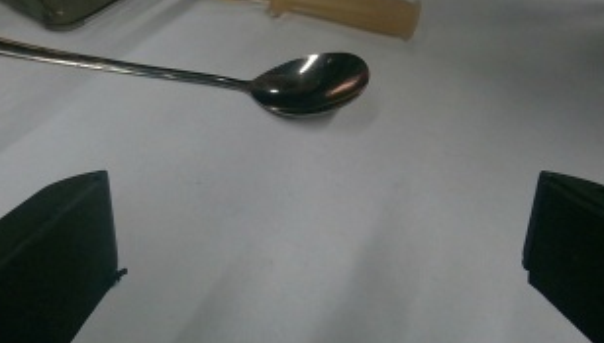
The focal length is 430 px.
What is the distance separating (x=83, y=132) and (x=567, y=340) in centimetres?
18.4

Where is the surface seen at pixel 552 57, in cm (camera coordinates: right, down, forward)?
(14.4, -6.6, 24.9)

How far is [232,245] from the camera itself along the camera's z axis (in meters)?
0.141

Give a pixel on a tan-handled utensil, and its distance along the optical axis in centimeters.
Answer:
(346, 8), 22.1 centimeters

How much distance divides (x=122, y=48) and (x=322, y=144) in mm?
103

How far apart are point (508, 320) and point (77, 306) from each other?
0.432 ft

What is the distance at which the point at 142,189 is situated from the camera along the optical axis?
14.8 centimetres

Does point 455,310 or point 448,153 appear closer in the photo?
point 455,310

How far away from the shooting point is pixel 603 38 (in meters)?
0.274

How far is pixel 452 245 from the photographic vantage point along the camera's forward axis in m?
0.158

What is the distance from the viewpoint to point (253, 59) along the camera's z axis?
0.660 feet

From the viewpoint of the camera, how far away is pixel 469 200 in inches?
6.78

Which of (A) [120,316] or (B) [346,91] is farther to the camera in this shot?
(B) [346,91]

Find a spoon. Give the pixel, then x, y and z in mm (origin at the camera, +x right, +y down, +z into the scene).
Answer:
[310,85], at (3, -35, 173)

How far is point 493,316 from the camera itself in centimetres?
14.4

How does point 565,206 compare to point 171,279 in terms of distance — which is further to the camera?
point 171,279

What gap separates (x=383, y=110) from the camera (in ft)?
0.642

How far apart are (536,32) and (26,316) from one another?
0.971 feet

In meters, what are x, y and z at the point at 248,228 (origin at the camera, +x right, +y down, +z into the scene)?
(-0.019, 0.019, 0.146)
